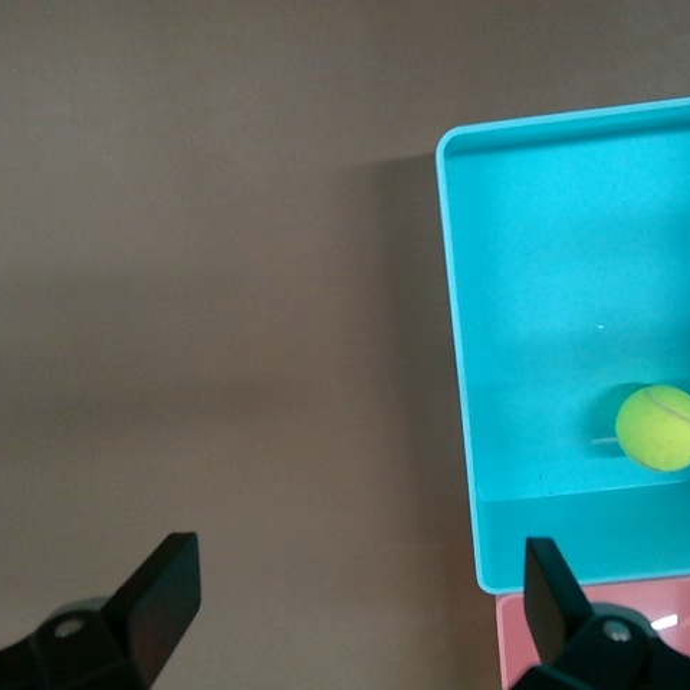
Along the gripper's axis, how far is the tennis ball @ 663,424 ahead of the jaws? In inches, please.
The tennis ball @ 663,424 is 9.7 in ahead.
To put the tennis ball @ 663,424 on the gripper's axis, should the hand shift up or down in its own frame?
It's down.
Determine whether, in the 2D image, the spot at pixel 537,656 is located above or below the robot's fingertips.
In the 2D image, the spot at pixel 537,656 is below the robot's fingertips.
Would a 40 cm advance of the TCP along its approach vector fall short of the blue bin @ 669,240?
no
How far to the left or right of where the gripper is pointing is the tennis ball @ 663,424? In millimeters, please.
My estimate is 208 mm to the right.
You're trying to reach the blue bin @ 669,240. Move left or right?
The answer is right.
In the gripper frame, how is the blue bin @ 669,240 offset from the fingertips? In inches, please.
Go 8.5 in to the right, 4.3 in up and 10.5 in forward.
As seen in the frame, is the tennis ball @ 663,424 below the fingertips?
No.
